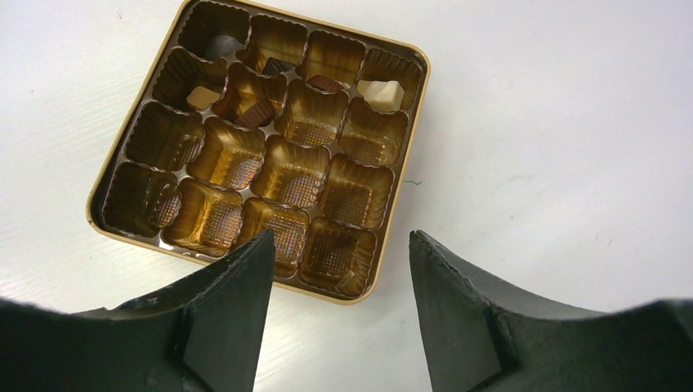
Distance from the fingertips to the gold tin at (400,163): 3.7 in.
